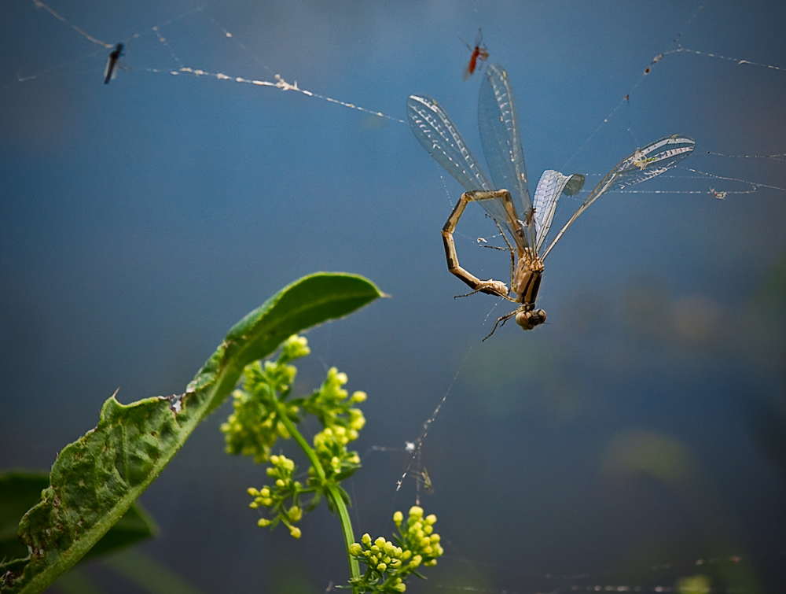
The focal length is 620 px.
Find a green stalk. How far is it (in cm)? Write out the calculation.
Location: (329, 488)
Edges: (276, 398), (359, 577)
Apparent size = sqrt((359 - 276)^2 + (577 - 398)^2) = 197 px
Real size ≈ 2.1 cm
Distance from the camera = focal length * real size / apparent size = 620 * 2.1 / 197 = 6.6 cm
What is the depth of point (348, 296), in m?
0.058
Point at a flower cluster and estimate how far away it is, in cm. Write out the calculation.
Location: (280, 421)
Edges: (284, 342), (299, 536)
Apparent size = sqrt((299 - 284)^2 + (536 - 342)^2) = 195 px
Real size ≈ 2.1 cm
Distance from the camera = focal length * real size / apparent size = 620 * 2.1 / 195 = 6.7 cm
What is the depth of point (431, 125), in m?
0.075
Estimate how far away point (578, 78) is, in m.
0.100
